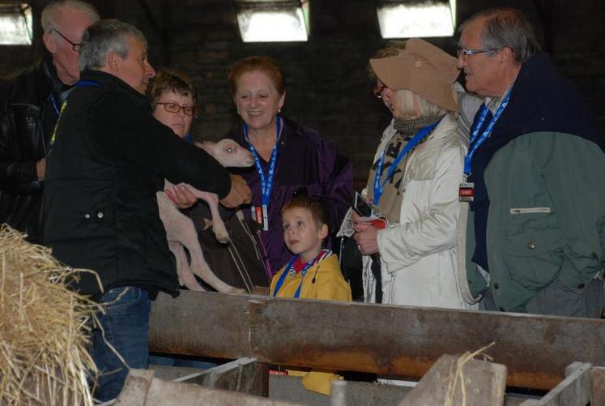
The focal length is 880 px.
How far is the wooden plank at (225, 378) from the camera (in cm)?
296.8
